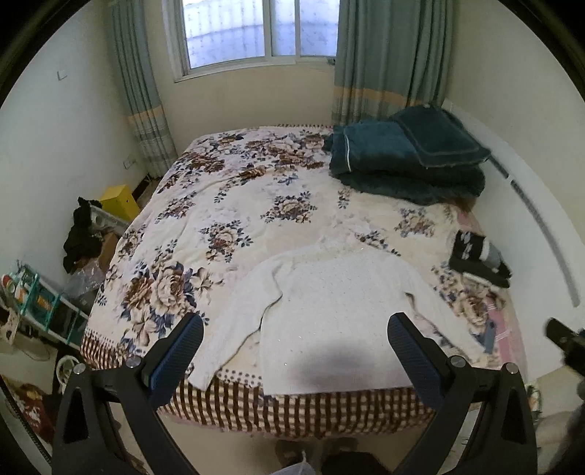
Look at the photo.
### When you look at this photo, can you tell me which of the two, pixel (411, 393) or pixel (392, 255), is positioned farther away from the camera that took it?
pixel (392, 255)

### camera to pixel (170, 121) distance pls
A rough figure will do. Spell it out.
one thousand six hundred twelve millimetres

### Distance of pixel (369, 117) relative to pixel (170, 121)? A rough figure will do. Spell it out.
one thousand seven hundred fifty-five millimetres

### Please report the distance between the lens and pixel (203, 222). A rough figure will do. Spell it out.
nine hundred ten millimetres

